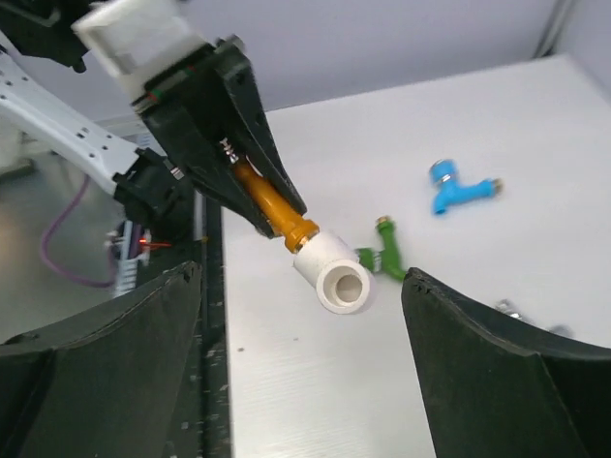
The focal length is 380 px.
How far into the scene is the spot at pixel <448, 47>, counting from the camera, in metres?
0.753 metres or so.
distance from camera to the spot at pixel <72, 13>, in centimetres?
The spot at pixel <72, 13> sits about 26.8 centimetres away.
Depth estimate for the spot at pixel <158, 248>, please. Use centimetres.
Estimated at 58.2 centimetres.
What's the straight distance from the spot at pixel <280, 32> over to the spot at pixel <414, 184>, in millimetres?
Approximately 369 millimetres.
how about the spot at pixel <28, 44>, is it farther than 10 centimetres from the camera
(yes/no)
yes
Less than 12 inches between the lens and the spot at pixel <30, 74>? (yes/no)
no
